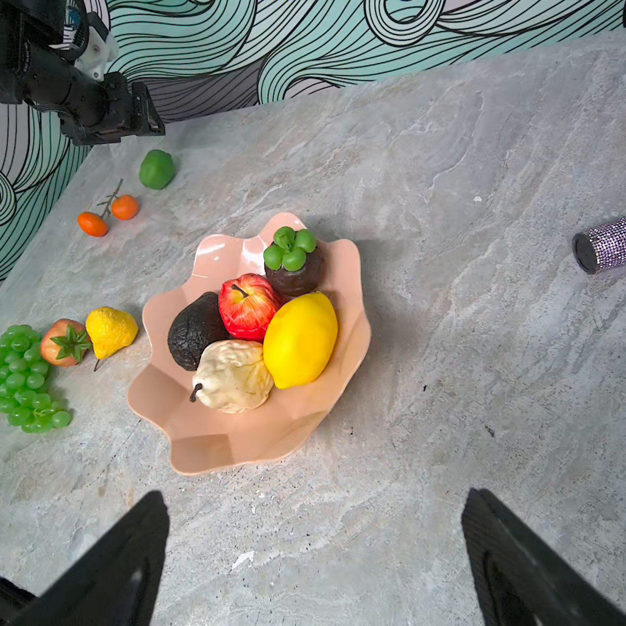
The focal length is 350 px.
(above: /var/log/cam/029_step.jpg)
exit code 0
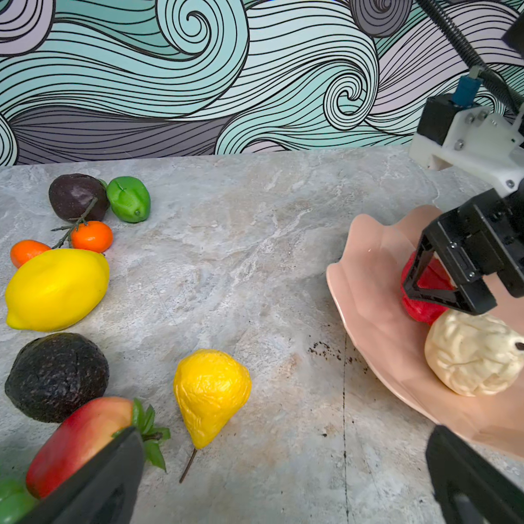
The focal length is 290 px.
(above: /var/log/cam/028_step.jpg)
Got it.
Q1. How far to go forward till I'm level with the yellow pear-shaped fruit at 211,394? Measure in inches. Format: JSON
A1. {"answer_in": 3.3}

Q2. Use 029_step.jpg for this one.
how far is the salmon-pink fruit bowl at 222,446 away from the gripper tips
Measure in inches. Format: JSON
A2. {"answer_in": 9.4}

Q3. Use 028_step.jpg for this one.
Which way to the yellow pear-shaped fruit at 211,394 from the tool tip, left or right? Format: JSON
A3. {"answer": "left"}

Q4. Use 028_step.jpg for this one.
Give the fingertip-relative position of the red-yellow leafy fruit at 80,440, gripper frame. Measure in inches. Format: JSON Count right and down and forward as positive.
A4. {"right_in": -4.7, "down_in": 3.0, "forward_in": 2.1}

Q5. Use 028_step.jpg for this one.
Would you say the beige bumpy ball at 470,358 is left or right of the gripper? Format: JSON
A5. {"answer": "right"}

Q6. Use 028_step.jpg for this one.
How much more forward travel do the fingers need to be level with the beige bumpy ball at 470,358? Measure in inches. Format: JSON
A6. {"answer_in": 4.1}

